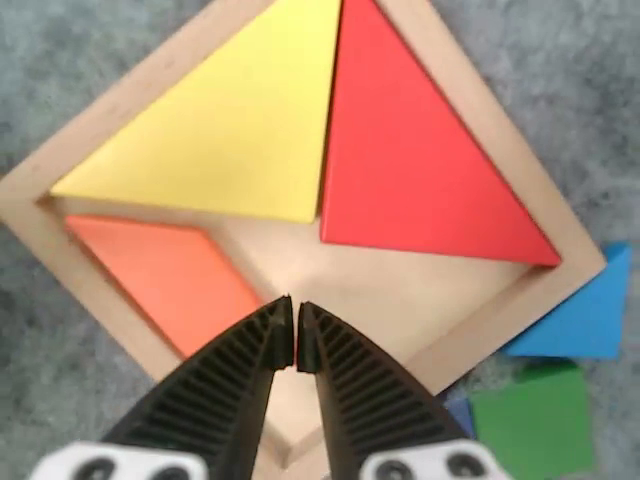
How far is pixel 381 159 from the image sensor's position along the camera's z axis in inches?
4.76

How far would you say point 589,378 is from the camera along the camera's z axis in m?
0.142

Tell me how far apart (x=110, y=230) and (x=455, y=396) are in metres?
0.111

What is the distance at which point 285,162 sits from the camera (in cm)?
11.9

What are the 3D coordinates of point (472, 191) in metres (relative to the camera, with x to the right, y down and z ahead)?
(0.043, -0.012, 0.123)

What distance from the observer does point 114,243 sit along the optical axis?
12.3 centimetres

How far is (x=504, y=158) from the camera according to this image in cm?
12.1

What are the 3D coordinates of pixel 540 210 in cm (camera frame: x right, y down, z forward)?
(6.1, -0.7, 12.4)

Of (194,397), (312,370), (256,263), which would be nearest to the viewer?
(194,397)

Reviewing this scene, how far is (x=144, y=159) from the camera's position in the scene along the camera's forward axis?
118mm

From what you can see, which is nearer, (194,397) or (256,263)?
(194,397)

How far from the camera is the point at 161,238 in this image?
0.124 m

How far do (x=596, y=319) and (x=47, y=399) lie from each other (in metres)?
0.163

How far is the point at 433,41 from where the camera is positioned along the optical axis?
4.55 inches

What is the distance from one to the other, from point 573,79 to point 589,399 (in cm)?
9.8

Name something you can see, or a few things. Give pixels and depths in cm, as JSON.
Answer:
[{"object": "orange parallelogram", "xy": [165, 270], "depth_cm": 12.5}]

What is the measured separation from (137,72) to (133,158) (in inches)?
0.85
